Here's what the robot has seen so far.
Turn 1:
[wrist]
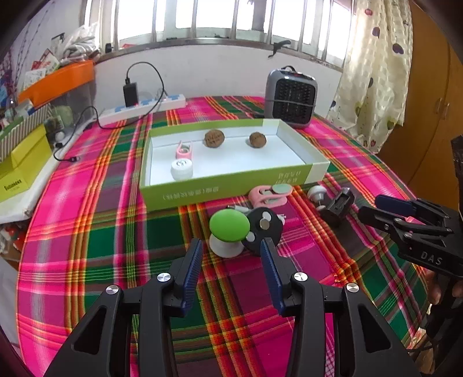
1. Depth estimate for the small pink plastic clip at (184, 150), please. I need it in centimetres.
24.5
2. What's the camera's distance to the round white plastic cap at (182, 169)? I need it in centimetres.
20.5
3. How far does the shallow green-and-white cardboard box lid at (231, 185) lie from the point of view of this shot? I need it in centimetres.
18.9
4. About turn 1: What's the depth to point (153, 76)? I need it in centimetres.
46.5
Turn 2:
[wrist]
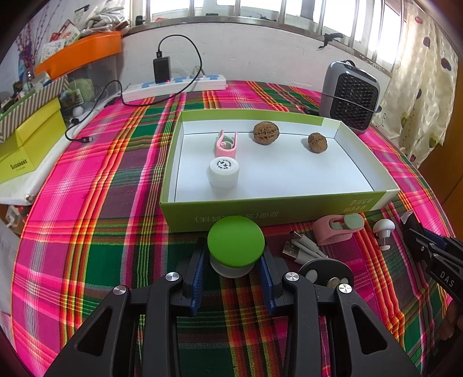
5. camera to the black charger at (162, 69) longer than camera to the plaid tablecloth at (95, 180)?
Yes
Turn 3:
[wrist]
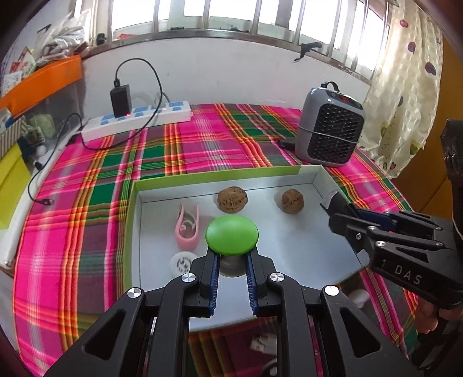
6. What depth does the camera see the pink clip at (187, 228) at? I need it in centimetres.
16.1
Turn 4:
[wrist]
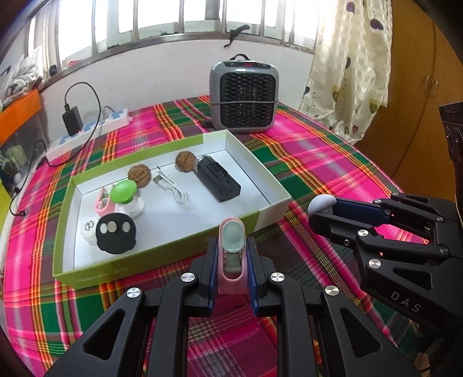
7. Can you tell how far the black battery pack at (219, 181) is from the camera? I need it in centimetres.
19.2
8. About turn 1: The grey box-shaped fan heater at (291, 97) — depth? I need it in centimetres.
31.8
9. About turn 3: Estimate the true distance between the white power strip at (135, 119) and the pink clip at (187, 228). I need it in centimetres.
27.8
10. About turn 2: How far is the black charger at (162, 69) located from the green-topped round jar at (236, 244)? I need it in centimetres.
41.9
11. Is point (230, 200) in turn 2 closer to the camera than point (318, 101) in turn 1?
Yes
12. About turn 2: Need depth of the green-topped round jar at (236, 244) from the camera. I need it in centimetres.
9.9
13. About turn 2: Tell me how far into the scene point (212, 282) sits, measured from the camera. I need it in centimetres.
11.0
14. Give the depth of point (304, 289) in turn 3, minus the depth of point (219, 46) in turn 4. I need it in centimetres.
-34.2
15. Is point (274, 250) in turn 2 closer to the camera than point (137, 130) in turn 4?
Yes
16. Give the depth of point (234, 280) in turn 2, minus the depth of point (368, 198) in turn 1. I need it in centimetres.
-11.4
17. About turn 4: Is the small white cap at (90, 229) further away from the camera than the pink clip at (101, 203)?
No
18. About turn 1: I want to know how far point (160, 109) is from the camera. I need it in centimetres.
41.0
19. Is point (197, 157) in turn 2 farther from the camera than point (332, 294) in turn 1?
Yes
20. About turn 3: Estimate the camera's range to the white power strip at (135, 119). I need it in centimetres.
30.0
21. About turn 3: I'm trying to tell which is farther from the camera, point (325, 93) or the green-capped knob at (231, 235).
point (325, 93)
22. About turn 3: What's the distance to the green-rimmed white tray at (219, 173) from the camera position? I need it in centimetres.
19.0
